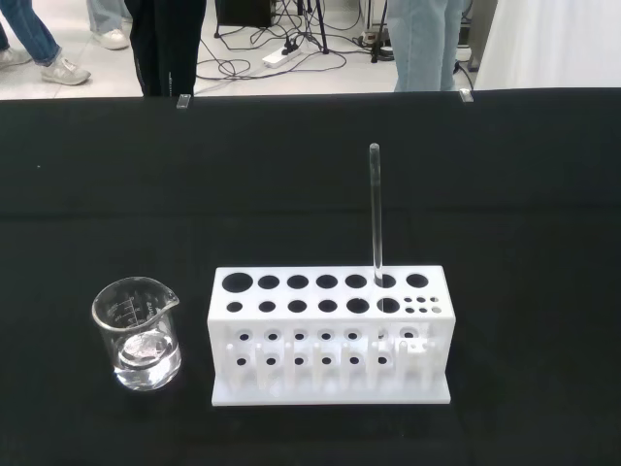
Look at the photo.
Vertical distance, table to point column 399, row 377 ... 2.3 cm
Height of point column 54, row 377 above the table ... 0.0 cm
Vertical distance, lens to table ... 49.9 cm
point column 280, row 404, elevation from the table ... 0.0 cm
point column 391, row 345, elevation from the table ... 6.0 cm
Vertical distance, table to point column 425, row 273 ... 9.0 cm
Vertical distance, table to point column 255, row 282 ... 8.9 cm
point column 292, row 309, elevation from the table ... 8.6 cm
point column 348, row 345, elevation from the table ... 5.7 cm
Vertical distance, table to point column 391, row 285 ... 8.9 cm
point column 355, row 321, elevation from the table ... 8.7 cm
